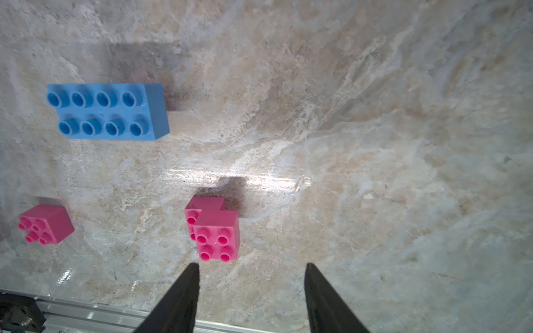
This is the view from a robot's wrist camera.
[request] How far is the blue brick at pixel (121, 111) from the end of the gripper fingers? (Unit: cm) Answer in JSON.
[reply] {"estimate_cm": 11.7}
[request] Depth of the pink square brick at pixel (45, 221) from the viewer? (Unit: cm) Answer in JSON.
[reply] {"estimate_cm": 18.6}
[request] What lateral offset separates the pink square brick at pixel (45, 221) from the gripper's fingertips? (Unit: cm) Answer in JSON. Count right as positive.
[reply] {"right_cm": -21.0}
